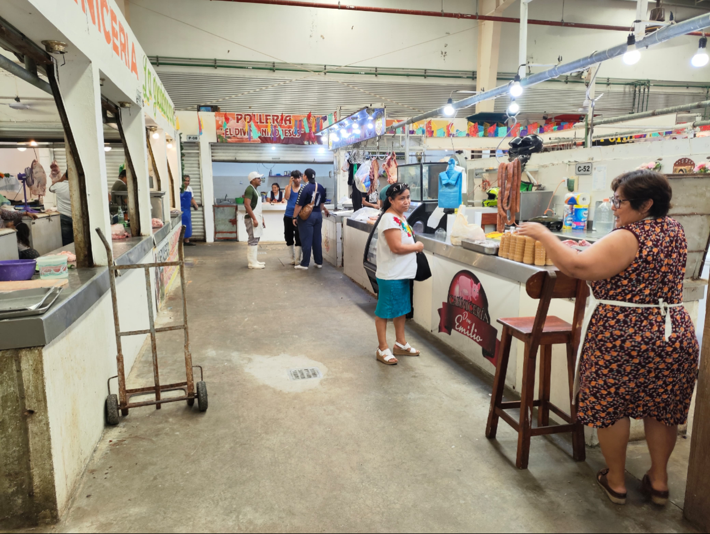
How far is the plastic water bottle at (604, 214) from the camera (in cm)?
481.6
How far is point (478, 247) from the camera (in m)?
3.990
